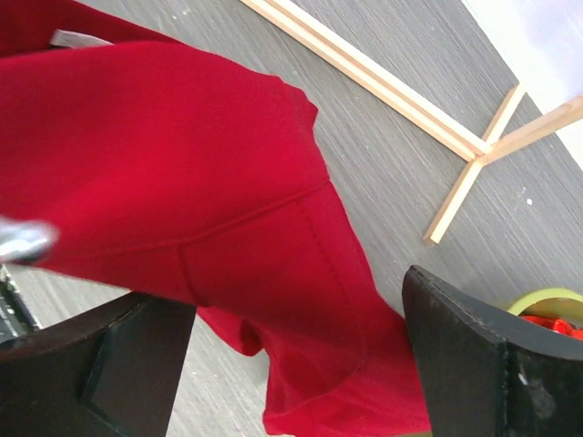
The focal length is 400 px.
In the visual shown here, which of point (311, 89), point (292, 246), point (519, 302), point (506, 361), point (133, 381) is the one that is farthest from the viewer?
point (311, 89)

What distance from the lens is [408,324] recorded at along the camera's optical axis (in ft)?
0.442

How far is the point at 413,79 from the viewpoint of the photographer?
0.549 m

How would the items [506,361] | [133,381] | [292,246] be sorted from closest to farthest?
[506,361] < [133,381] < [292,246]

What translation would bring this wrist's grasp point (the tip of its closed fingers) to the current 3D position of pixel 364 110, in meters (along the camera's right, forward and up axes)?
(0.097, 0.380, 0.165)

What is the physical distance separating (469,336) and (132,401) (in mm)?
79

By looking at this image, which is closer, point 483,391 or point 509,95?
point 483,391

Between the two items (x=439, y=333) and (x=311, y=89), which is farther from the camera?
(x=311, y=89)

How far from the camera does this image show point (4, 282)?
43.5cm

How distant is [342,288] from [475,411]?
5.1 centimetres

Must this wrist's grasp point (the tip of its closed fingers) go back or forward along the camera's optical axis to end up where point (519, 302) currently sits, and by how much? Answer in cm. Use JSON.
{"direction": "forward", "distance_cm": 18.2}

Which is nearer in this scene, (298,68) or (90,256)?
(90,256)

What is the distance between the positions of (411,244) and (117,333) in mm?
461

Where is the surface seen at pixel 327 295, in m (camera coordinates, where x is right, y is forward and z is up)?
(0.011, 0.122, -0.024)

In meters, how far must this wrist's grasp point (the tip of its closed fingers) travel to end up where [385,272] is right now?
0.367

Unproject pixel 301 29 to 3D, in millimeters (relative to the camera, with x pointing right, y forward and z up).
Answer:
(13, 520, 249)

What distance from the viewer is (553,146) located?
561 millimetres

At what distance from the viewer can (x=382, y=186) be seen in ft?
1.684

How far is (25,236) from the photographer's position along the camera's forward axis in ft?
0.320

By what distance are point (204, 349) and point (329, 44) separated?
0.407 meters

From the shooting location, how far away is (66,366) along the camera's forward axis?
0.223 feet

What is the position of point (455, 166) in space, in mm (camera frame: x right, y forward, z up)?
(225, 533, 72)

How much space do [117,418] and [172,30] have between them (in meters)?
0.526

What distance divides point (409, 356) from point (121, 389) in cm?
9.5

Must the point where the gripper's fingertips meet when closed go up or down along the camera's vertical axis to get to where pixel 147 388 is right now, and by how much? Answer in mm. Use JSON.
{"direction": "down", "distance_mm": 23}

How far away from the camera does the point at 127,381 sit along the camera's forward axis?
90mm

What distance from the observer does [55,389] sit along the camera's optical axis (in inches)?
2.55
